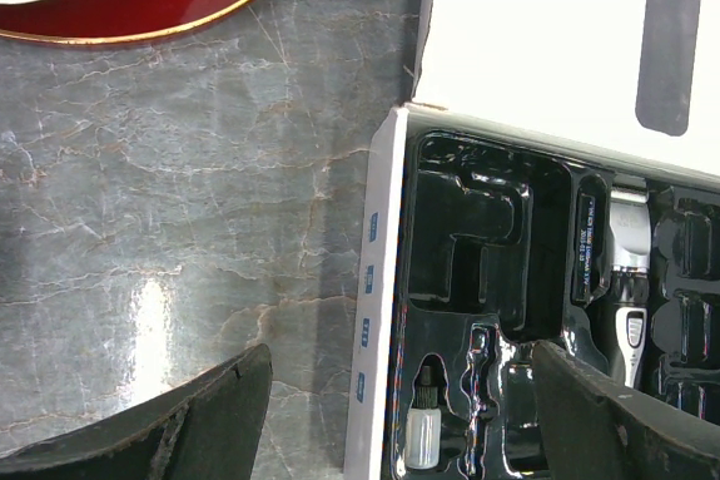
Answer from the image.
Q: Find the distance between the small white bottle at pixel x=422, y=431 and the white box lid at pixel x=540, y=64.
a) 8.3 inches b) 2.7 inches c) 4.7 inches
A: a) 8.3 inches
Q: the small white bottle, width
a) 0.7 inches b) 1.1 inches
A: a) 0.7 inches
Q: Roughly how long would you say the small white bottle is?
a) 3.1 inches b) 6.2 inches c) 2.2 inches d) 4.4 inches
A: c) 2.2 inches
